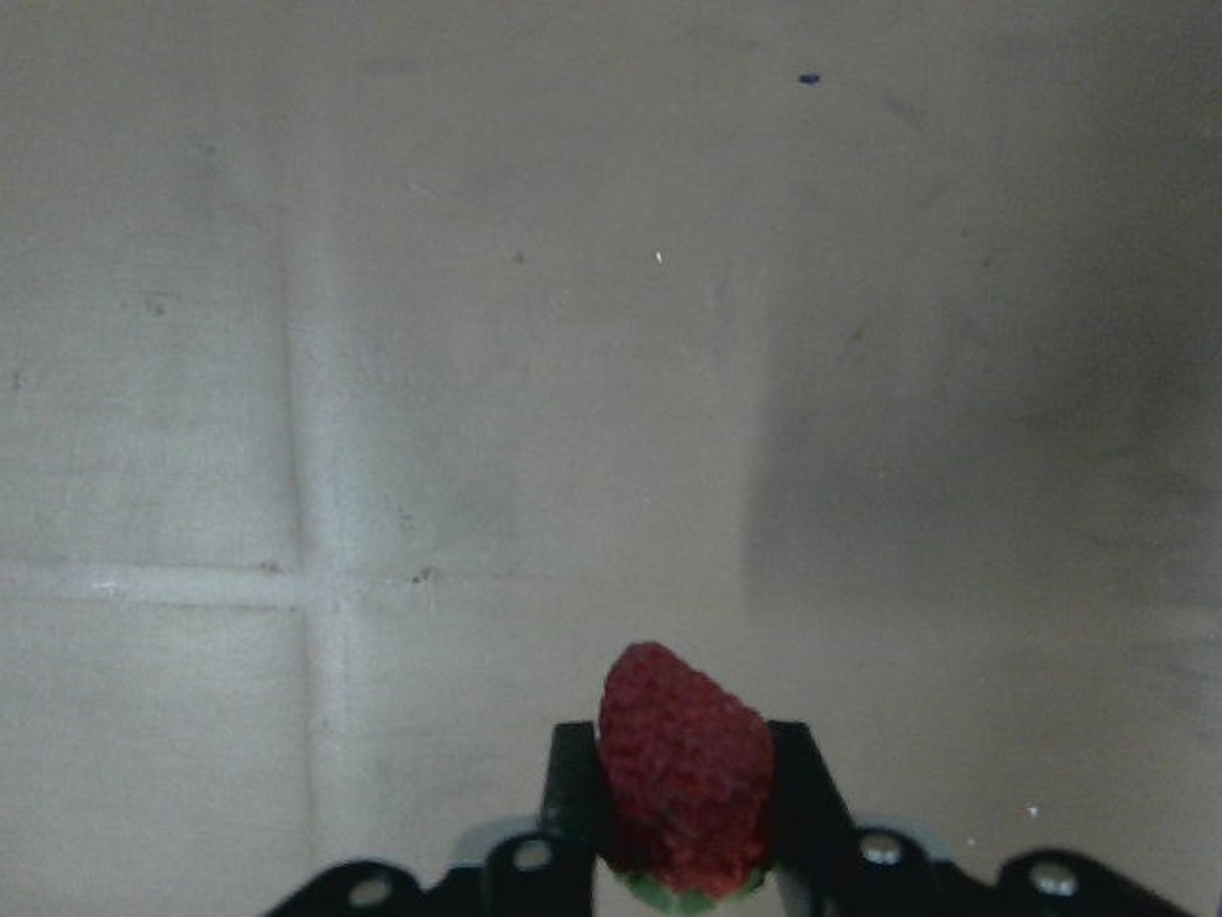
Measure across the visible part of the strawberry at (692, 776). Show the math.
Real span ≈ 2.6 cm
Endpoints: (606, 776), (772, 776)
Span in the image = 772 - 606 = 166 px
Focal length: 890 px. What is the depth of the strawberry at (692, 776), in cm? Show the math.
Depth = focal length · real span / span in the image = 890 · 2.6 / 166 = 13.9 cm
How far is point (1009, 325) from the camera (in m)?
0.196
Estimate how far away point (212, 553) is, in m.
0.212
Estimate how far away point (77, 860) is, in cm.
23.3
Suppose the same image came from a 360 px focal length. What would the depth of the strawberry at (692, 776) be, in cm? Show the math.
Depth = focal length · real span / span in the image = 360 · 2.6 / 166 = 5.6 cm
